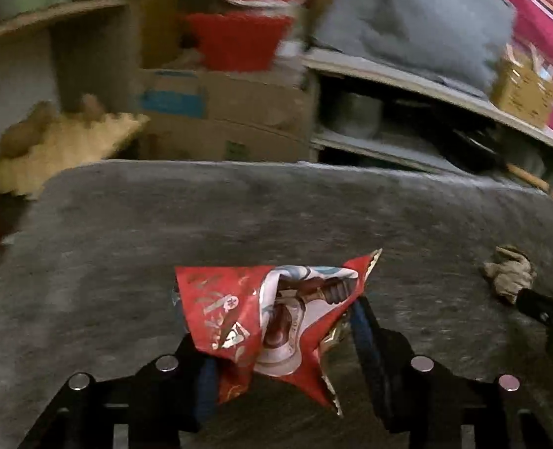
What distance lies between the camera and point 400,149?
0.738m

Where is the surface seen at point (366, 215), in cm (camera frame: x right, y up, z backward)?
(7.9, 0.9, -26.2)

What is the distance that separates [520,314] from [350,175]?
0.695 feet

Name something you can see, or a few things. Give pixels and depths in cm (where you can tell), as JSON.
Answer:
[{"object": "grey tabletop", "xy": [95, 263], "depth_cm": 20.1}, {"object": "crumpled red snack wrapper", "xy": [263, 322]}]

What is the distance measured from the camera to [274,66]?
0.621 meters

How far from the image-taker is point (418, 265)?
0.227 meters

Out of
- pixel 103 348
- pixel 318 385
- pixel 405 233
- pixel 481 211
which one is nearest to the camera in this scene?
pixel 318 385

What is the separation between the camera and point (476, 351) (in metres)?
0.168

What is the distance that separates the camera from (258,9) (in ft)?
2.080

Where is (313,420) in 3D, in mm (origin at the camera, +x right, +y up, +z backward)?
(18, -105, -139)

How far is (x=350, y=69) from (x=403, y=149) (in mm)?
279

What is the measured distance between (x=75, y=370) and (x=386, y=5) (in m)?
0.841

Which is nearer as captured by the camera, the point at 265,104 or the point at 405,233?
the point at 405,233

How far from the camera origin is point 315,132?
2.410 feet

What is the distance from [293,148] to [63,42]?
0.593 m

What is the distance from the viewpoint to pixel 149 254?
21.2 centimetres

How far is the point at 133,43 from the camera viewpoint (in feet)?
1.547

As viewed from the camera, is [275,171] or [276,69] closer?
[275,171]
